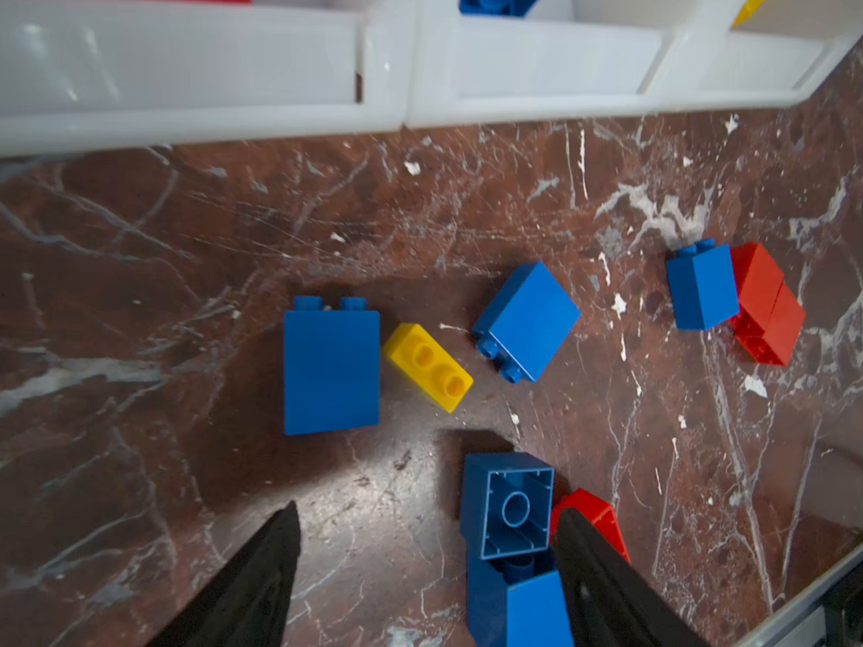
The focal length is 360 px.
In the tool frame, the yellow brick at pixel x=427, y=367 is offset from the fingertips by 0.0 in to the right, 0.7 in up and 1.8 in forward.
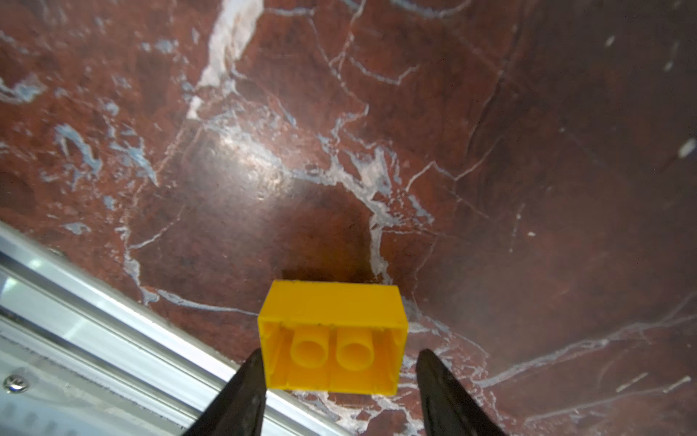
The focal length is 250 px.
In the tool frame, the yellow brick at pixel x=331, y=306 is offset from the fingertips by 0.2 in to the left, 0.9 in up and 0.1 in forward.
